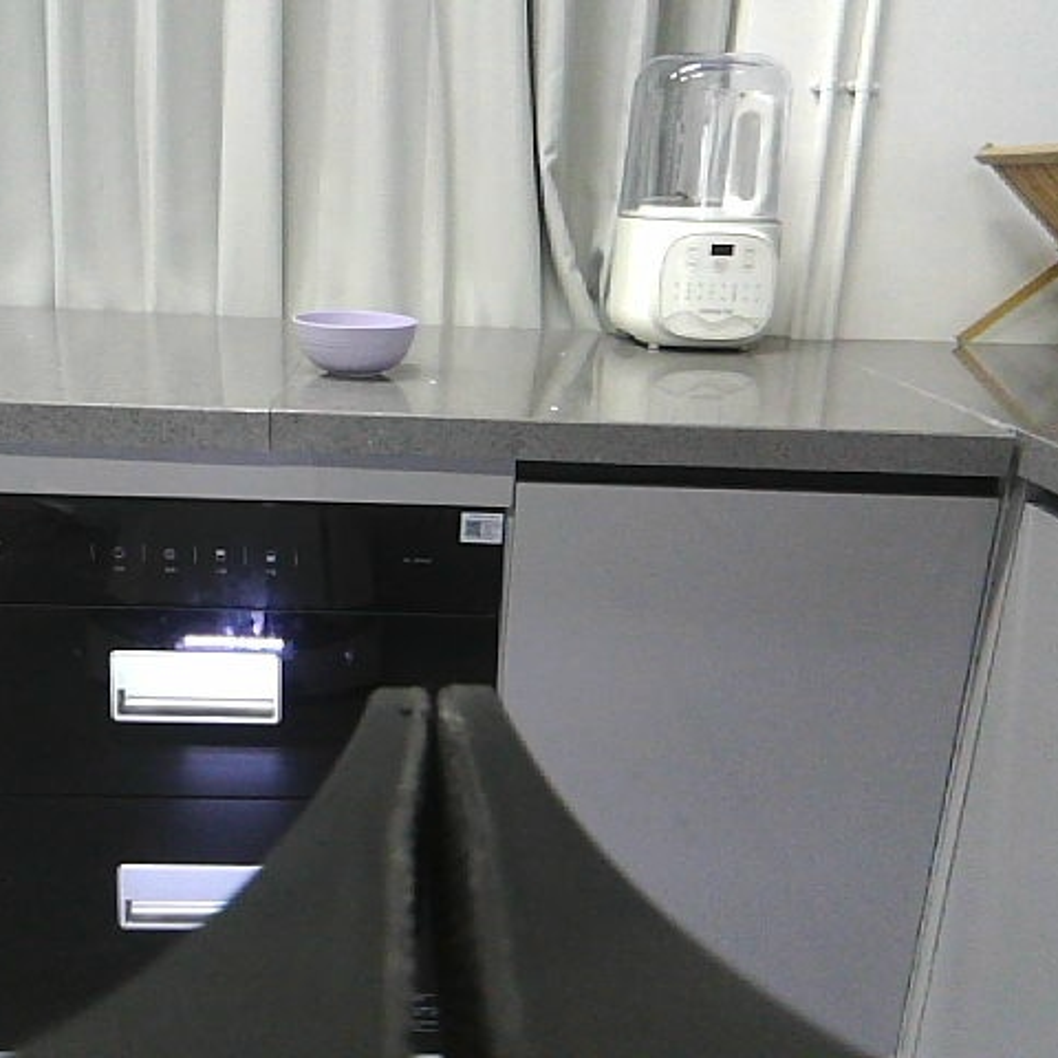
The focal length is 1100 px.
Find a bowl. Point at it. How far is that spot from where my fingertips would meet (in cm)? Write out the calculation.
Where the fingertips would meet: pixel (437, 768), depth ≈ 12.0 cm
Bowl: pixel (358, 342), depth ≈ 111.0 cm
Ahead = object depth - fingertip depth = 111.0 - 12.0 = 99.0 cm
Right of the fingertips ≈ -7.9 cm
Down from the fingertips ≈ -18.3 cm
Total distance = sqrt(ahead^2 + right^2 + down^2) = sqrt(99.0^2 + (-7.9)^2 + (-18.3)^2) = 101.0 cm
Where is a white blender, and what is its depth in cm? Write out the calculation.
Position in the image: (691, 276)
Edge pixels: (685, 345), (708, 55)
Span in the image = sqrt((708 - 685)^2 + (345 - 55)^2) = 291 px
Physical span ≈ 36.3 cm
Depth = focal length * physical span / span in the image = 1100 * 36.3 / 291 = 137.2 cm
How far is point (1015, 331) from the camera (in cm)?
161.8
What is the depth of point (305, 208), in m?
1.576
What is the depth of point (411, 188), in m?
1.565
